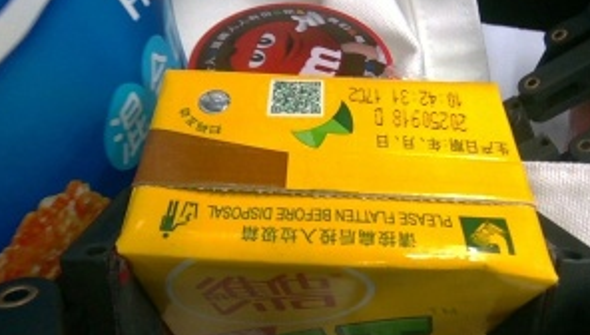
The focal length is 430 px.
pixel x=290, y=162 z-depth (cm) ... 6.6
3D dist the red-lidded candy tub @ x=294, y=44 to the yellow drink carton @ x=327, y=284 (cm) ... 9.5
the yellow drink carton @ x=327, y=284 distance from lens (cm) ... 6.2
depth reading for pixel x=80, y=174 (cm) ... 7.1
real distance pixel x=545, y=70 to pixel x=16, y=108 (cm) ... 17.9
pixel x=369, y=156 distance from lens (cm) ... 6.7
